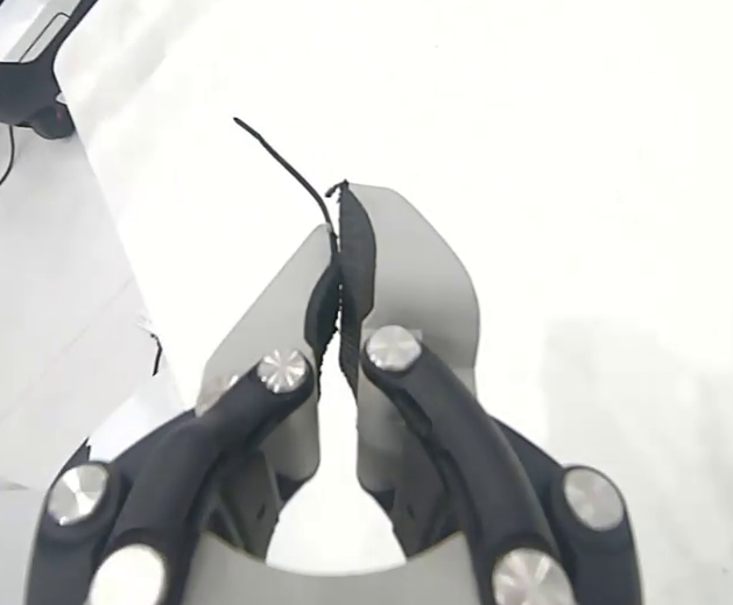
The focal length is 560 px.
(1) Camera-wise, the point at (x=502, y=477) or the point at (x=723, y=382), which is closer?
Solution: the point at (x=502, y=477)
(2) Between the point at (x=428, y=408) and the point at (x=633, y=372), how much farther out is the latter?
Solution: about 15.1 cm
(3) From this vantage point, how far off is the point at (x=712, y=100)?
Solution: about 23.1 cm
(4) Need depth of the point at (x=584, y=280) from the camera.
Solution: about 24.6 cm
(5) Along the viewing direction, how far away is the point at (x=657, y=113)?
Solution: about 24.1 cm
